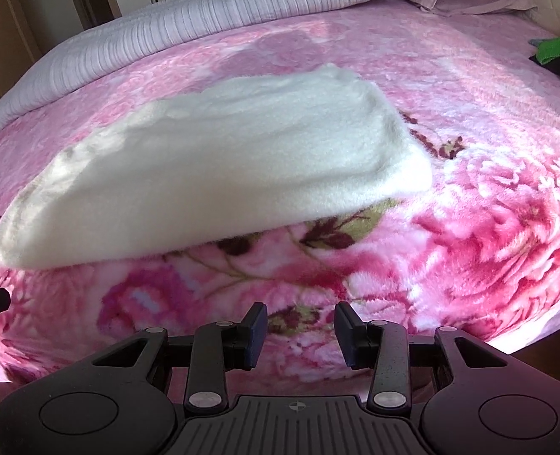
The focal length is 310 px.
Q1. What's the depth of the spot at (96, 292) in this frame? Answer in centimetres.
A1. 25

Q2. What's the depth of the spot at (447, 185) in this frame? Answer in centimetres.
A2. 25

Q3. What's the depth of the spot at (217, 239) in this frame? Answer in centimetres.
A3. 26

